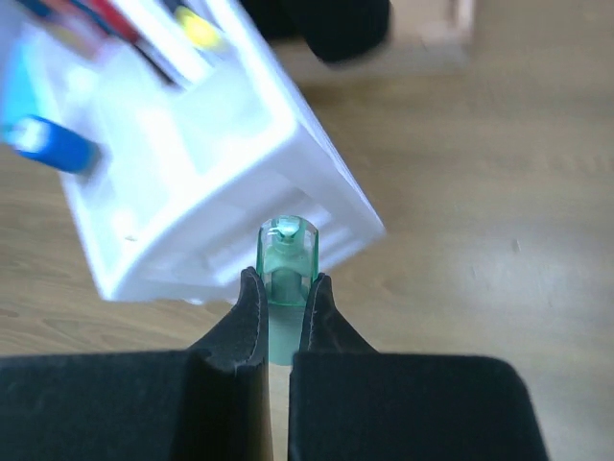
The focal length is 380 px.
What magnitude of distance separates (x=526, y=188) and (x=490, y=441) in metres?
0.40

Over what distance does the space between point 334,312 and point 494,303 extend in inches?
12.54

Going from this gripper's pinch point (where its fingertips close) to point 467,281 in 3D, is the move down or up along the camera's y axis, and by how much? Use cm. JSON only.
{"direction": "down", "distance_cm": 3.0}

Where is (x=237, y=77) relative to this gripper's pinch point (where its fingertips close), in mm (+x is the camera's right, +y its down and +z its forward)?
(-36, -111, 71)

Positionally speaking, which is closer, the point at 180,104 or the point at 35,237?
the point at 180,104

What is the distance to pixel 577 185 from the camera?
0.36 metres

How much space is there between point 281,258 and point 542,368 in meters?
0.33

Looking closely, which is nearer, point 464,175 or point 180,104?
point 180,104

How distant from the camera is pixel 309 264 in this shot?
0.13m

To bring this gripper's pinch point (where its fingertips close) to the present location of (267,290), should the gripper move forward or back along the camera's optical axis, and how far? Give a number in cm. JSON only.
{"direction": "back", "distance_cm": 2.5}

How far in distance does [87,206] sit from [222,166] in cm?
14.3

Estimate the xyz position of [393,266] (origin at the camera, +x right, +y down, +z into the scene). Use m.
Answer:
(0.090, 0.036, 0.404)

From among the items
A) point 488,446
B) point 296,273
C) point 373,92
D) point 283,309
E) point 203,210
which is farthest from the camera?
point 373,92

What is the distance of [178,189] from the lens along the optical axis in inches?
10.16

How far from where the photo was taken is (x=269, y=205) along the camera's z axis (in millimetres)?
234

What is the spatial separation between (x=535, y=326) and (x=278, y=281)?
32.3cm

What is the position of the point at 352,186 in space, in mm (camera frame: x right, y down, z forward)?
(30, -32, 267)

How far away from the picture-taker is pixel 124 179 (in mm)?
264

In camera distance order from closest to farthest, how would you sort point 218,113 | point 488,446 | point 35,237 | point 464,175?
1. point 488,446
2. point 218,113
3. point 464,175
4. point 35,237

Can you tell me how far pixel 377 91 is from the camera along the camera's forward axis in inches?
17.46

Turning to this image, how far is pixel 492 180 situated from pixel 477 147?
0.04m

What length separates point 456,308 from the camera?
1.235 ft

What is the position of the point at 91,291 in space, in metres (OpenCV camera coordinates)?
(-0.315, 0.085, 0.540)

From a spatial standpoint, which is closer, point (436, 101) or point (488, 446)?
point (488, 446)

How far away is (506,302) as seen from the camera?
0.36 metres

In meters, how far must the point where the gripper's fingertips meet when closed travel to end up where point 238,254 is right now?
0.14

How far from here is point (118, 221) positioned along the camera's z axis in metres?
0.27
